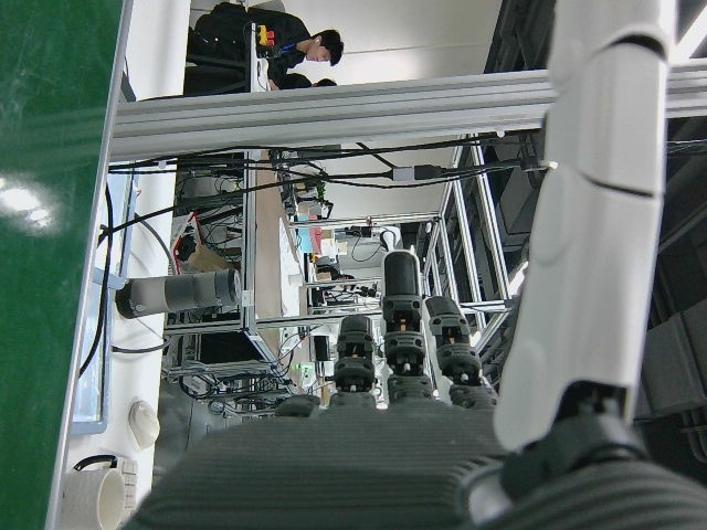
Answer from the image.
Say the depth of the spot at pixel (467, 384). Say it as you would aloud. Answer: twenty-one centimetres
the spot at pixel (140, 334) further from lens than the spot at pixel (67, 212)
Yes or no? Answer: yes
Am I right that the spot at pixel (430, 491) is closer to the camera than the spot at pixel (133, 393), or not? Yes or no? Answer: yes
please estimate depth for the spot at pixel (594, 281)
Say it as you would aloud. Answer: eight centimetres
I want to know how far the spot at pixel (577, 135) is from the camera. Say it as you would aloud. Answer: nine centimetres
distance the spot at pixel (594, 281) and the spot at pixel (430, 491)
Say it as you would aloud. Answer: five centimetres
